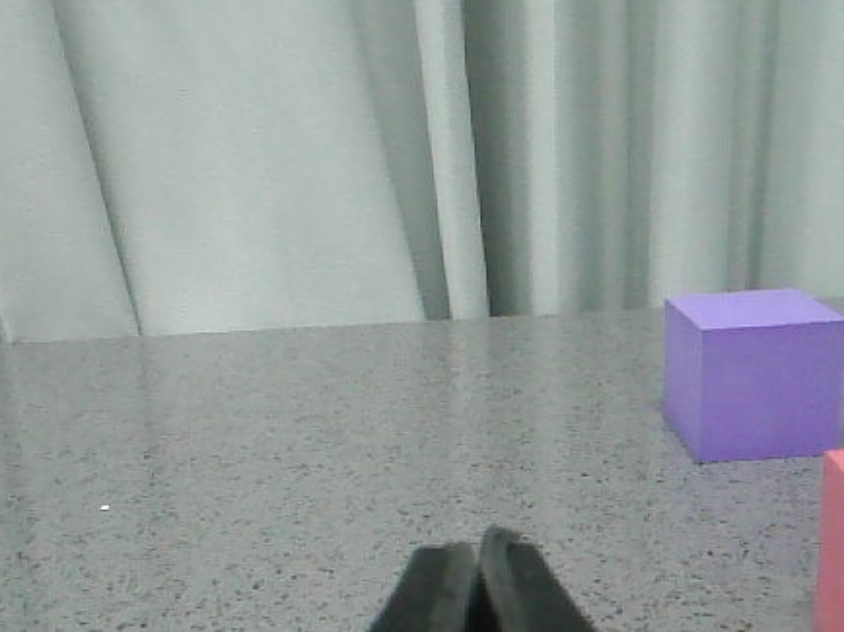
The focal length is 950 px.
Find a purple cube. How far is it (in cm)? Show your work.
Pixel: (753, 356)
Endpoints: (666, 376), (843, 376)
Apparent span = 843 - 666 = 177 px
Actual span ≈ 7.7 cm
Depth = focal length * actual span / apparent span = 950 * 7.7 / 177 = 41.3 cm
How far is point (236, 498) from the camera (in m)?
0.401
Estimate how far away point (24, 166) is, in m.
0.614
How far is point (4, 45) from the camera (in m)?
0.587
